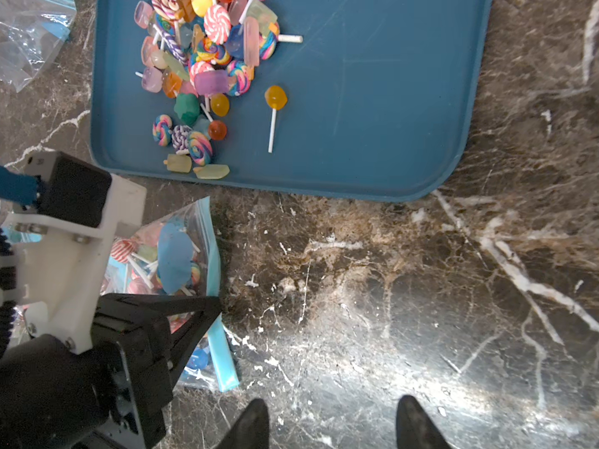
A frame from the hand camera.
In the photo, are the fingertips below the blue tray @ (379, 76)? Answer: Yes.
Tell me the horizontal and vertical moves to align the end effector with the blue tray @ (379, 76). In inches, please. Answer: 1.1 inches to the right; 3.9 inches up.
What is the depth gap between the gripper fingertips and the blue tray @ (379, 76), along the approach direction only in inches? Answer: 5.7 inches.
